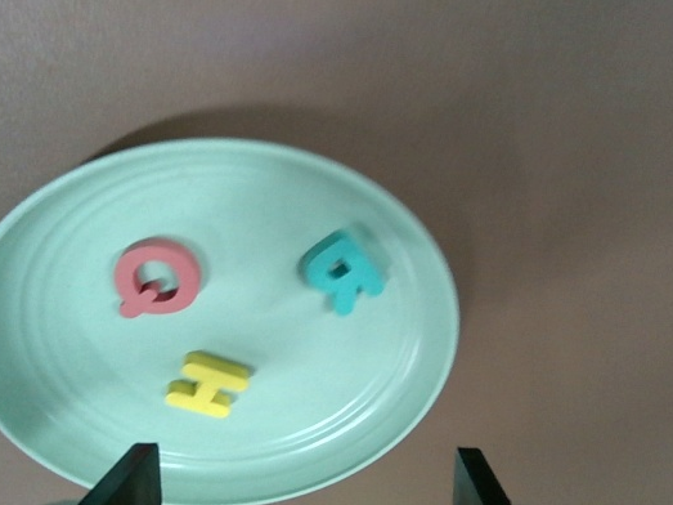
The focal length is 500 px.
Gripper-to-yellow letter at <207, 385> alignment offset, please. In centimetres, please. 5.2 centimetres left, then 0.8 centimetres up
How far ahead of the fingertips is the teal letter at <342, 268>, measured along the gripper's pointing direction? In centimetres, please. about 5.5 centimetres
Find the distance between the yellow letter at <207, 385> and the camera. In centimetres, please. about 23.6 centimetres
Find how much the pale mint green plate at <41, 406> is above or below the end effector axis, per the wrist camera. In centimetres, please. 0.2 centimetres up
the depth at the red letter at <157, 276>? In centimetres, please. about 20.4 centimetres
Tell me which way, left or right, the TCP should go for the pale mint green plate. left
Can you confirm the jaws are lined up with the red letter at <157, 276> to within 4 centimetres? no
how much further forward from the jaw tips to the pale mint green plate
In centimetres, please. about 5.8 centimetres
